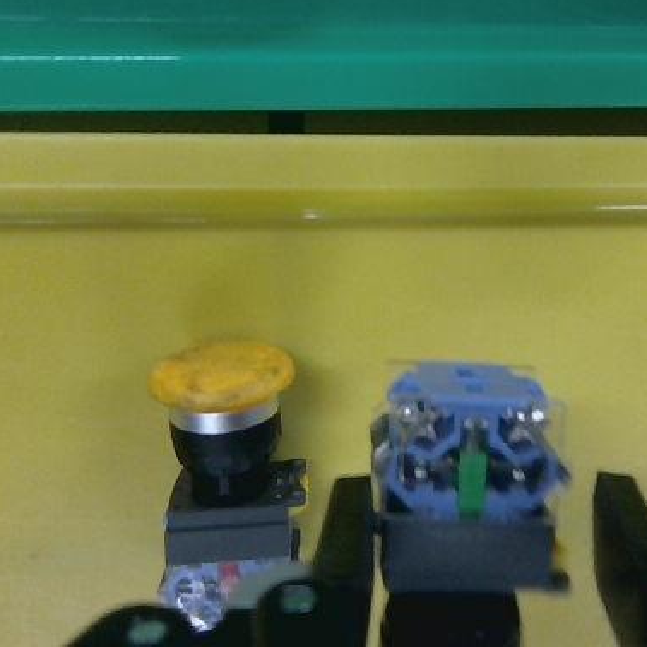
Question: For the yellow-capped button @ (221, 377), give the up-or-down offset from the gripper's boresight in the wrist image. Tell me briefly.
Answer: Approximately 1.8 cm up.

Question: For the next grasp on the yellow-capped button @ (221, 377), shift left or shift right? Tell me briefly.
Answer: From what I can see, left.

